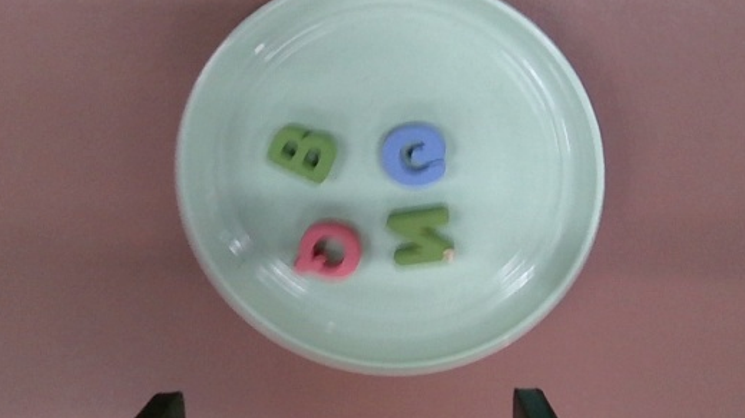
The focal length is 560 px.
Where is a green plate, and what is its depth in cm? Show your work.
Pixel: (556, 109)
Edge pixels: (176, 172), (603, 172)
Size in the image = 603 - 176 = 427 px
Real size ≈ 19.6 cm
Depth = focal length * real size / size in the image = 560 * 19.6 / 427 = 25.7 cm
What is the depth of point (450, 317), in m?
0.29
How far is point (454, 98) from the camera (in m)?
0.26
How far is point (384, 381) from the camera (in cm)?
32.7
